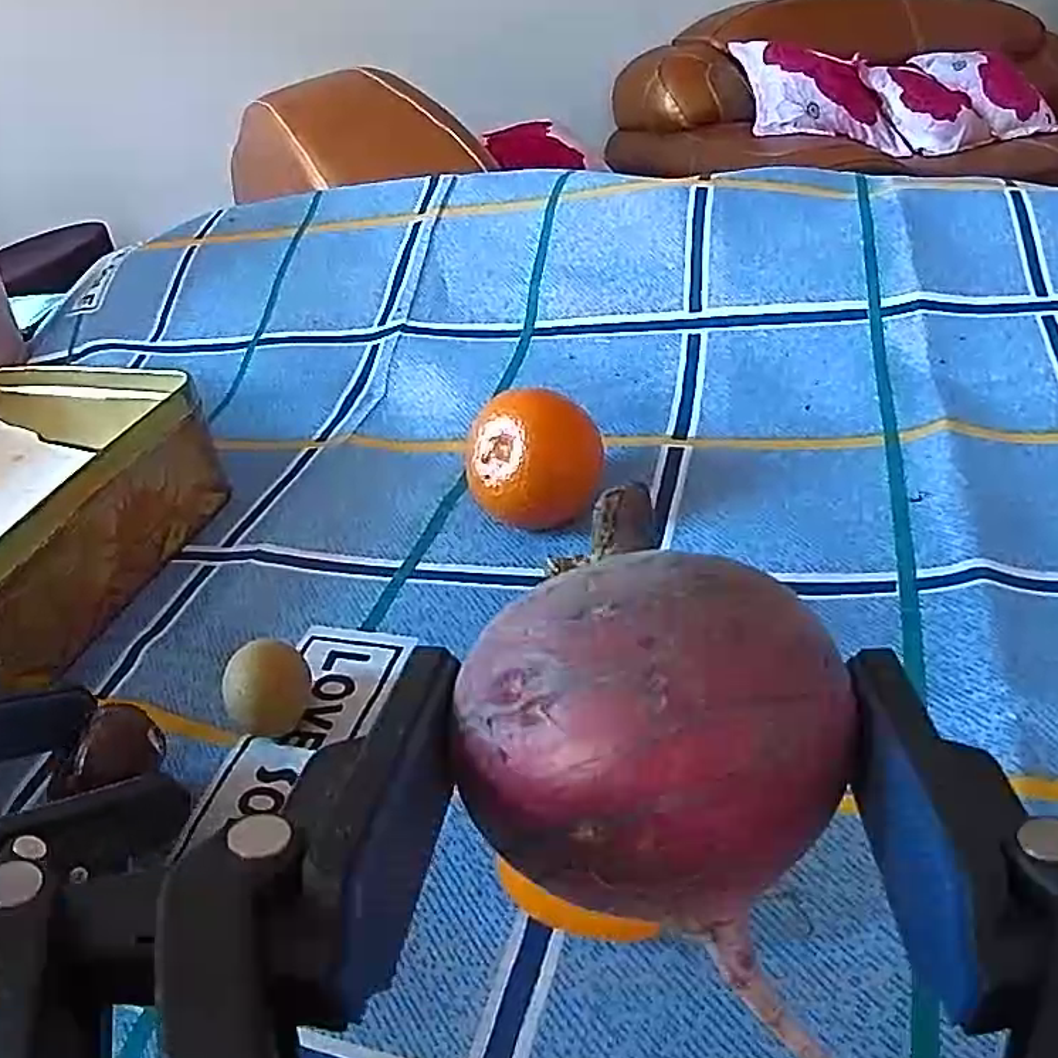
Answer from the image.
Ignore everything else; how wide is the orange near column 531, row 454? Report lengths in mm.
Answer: My estimate is 45 mm.
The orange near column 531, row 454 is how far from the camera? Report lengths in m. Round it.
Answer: Estimated at 0.27 m.
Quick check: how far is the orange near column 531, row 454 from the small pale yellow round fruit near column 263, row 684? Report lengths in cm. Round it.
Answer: Best guess: 11 cm.
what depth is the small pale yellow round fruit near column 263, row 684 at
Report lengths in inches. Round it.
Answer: Around 8 in.
